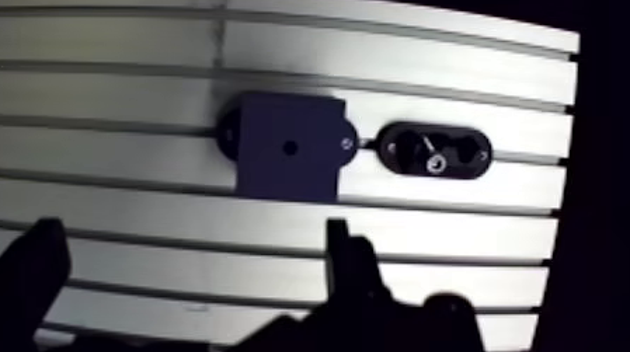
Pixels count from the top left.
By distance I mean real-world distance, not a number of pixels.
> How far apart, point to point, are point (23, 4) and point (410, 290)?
44.2 cm
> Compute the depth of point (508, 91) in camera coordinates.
46.0 cm
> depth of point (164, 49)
43.3 cm
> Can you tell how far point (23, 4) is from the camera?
41.5 cm
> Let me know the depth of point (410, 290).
48.5 cm
